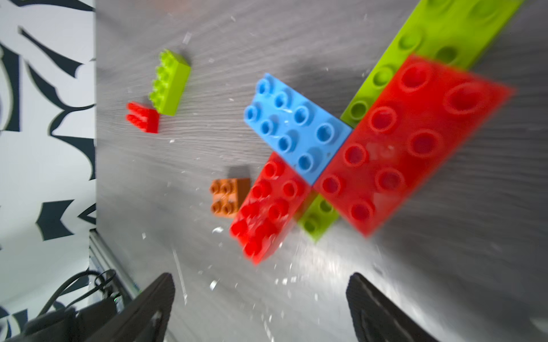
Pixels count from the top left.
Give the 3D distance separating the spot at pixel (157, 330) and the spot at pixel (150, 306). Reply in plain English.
The direct distance between the spot at pixel (157, 330) and the spot at pixel (150, 306) works out to 1.6 cm.

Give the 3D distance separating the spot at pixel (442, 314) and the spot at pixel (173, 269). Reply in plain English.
The direct distance between the spot at pixel (442, 314) and the spot at pixel (173, 269) works out to 29.9 cm.

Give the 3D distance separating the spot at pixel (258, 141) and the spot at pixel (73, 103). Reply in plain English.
The direct distance between the spot at pixel (258, 141) and the spot at pixel (73, 103) works out to 65.9 cm.

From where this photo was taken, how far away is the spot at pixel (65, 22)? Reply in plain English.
The spot at pixel (65, 22) is at a depth of 49.8 cm.

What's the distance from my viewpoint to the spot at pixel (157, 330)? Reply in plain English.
The camera is separated from the spot at pixel (157, 330) by 8.1 cm.

